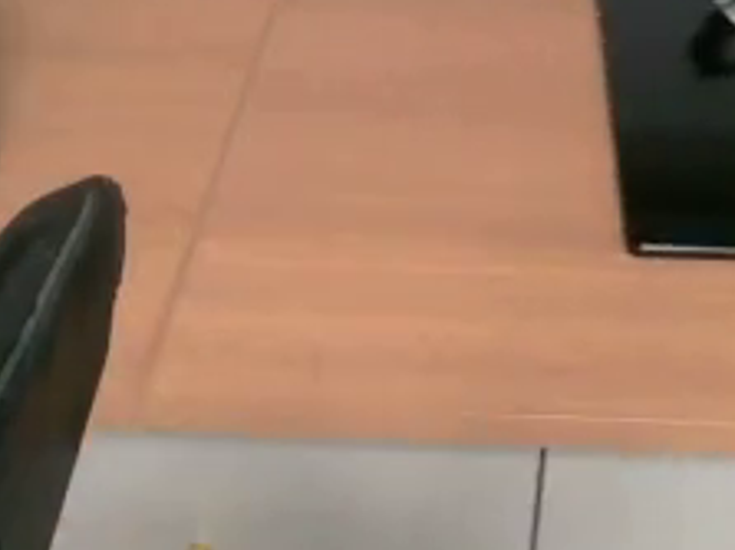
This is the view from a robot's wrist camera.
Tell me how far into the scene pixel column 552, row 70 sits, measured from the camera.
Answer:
22.3 inches
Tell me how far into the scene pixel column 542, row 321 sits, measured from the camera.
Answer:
17.0 inches
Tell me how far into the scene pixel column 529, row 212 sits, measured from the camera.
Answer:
19.0 inches
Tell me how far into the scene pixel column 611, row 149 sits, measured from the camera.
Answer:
20.2 inches
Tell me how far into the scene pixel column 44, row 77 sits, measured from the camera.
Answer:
22.6 inches
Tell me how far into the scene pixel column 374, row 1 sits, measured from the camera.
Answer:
24.7 inches
